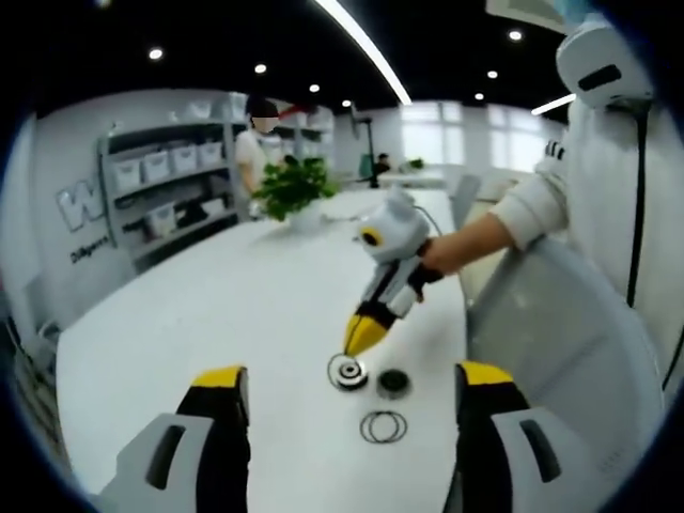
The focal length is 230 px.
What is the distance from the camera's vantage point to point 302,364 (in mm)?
312

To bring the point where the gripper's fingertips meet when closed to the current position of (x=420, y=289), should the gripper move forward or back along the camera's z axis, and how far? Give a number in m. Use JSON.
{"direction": "forward", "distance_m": 0.134}

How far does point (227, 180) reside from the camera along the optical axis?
8.780ft

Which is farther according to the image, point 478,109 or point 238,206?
point 478,109

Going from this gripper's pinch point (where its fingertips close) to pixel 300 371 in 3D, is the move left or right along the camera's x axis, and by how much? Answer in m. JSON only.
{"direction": "left", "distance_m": 0.071}

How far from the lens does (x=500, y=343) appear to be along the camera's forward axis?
273mm

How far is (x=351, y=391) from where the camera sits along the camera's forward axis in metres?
0.26

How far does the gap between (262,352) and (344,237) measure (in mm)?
549

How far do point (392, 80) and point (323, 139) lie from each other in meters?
1.80

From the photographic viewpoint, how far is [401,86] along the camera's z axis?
10.165 feet

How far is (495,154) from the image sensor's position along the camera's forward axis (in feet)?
12.30

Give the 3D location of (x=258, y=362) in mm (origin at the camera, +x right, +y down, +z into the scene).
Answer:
(-141, 159, 317)

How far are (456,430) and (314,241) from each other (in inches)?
28.81

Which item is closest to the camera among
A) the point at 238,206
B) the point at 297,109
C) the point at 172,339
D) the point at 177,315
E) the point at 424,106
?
the point at 172,339

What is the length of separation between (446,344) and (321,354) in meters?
0.20

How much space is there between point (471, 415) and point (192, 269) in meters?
0.89

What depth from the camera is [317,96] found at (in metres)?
4.03

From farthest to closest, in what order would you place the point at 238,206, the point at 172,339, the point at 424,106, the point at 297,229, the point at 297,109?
the point at 424,106 > the point at 297,109 > the point at 238,206 > the point at 297,229 > the point at 172,339

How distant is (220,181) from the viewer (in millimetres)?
2589

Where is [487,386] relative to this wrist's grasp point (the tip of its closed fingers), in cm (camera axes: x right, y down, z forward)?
(6.0, -0.3, -3.8)

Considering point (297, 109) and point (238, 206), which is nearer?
point (238, 206)

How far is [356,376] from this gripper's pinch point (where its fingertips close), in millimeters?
176

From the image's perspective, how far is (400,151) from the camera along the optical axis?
4.55 m

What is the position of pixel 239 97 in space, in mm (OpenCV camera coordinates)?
(-1371, -2114, 2103)

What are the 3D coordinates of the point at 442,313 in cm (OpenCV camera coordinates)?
(17.6, 9.3, 38.4)

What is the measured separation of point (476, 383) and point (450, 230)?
31.90 inches
